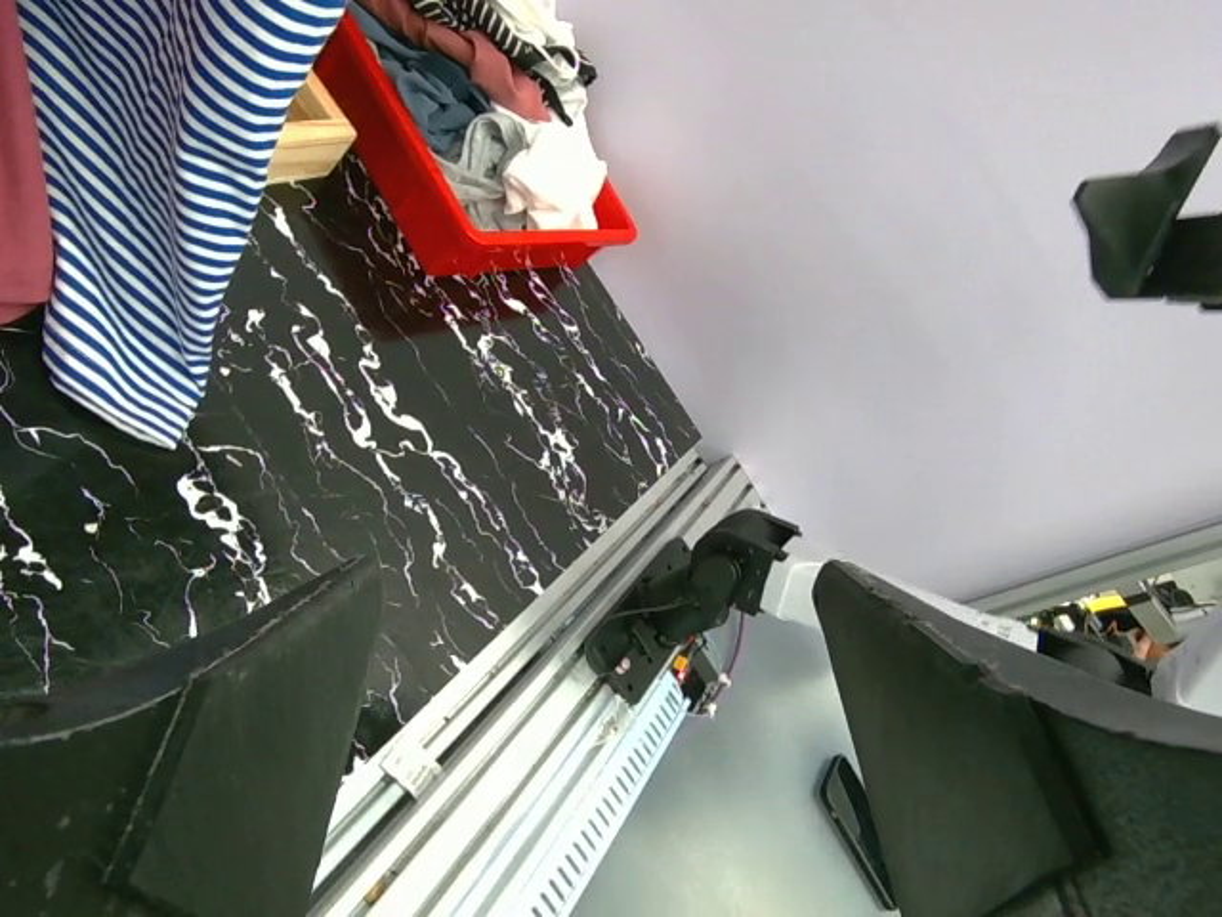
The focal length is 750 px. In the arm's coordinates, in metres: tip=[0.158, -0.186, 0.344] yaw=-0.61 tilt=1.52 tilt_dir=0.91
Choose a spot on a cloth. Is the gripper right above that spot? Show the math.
Cloth: pixel (163, 96)
Where the gripper would land: (93, 810)
Gap right in the picture ≈ -0.120 m, after correcting for the viewing angle (in raw pixels, the point is right of the landing spot)
Gap up in the picture ≈ 0.278 m
Picture right, in the arm's axes = (cos(yaw), sin(yaw)) = (cos(-0.61), sin(-0.61)) = (0.820, -0.573)
Picture up, in the arm's axes = (-sin(yaw), cos(yaw)) = (0.573, 0.820)
Move = gap right × picture right + gap up × picture up = -0.120 × (0.820, -0.573) + 0.278 × (0.573, 0.820) = (0.061, 0.297) m
Goal = tip + move = (0.158, -0.186) + (0.061, 0.297) = (0.219, 0.111) m
Length of the move = √(0.061² + 0.297²) = 0.303 m
Lined up (within 0.02 m)? 0.303 ≥ 0.02, so no
